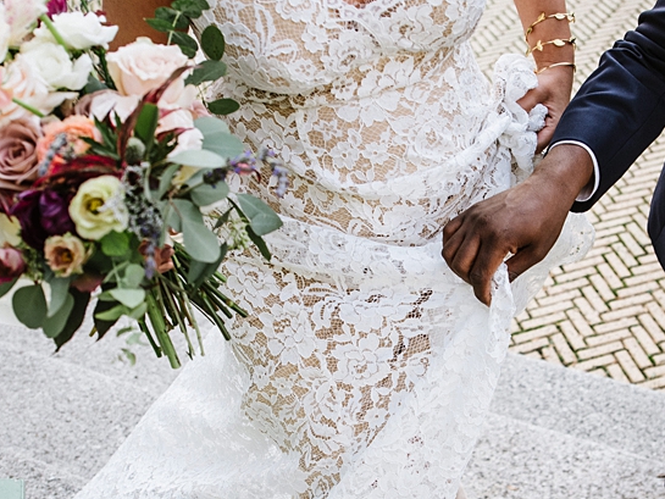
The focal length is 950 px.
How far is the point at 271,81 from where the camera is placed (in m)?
1.88

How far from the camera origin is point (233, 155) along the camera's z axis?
1496mm

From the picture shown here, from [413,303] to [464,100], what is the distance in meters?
0.47

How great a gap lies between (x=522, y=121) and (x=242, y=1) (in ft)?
2.33

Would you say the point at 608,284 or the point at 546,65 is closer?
the point at 546,65

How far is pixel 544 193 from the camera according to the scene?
71.7 inches

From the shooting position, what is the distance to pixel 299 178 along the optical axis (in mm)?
1991

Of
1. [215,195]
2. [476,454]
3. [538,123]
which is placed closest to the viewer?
[215,195]

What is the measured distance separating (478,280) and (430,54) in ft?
1.64

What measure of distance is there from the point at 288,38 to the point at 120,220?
0.66 metres

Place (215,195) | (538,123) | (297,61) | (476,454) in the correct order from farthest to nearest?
(476,454)
(538,123)
(297,61)
(215,195)

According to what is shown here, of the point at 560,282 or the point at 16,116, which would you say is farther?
the point at 560,282

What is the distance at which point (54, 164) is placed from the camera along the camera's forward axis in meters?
1.37

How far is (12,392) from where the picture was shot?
3250 mm

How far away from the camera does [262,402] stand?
2.12 m

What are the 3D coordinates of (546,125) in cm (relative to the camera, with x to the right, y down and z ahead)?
(51, -30, 223)

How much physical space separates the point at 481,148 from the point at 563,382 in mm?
1815

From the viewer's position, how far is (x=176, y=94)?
154cm

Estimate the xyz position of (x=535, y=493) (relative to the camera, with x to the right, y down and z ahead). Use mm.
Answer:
(644, 777, 2910)

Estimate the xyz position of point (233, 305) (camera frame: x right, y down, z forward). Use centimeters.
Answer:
(-18, 11, 183)

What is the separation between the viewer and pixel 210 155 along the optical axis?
4.56 ft

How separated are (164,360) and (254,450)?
163 cm
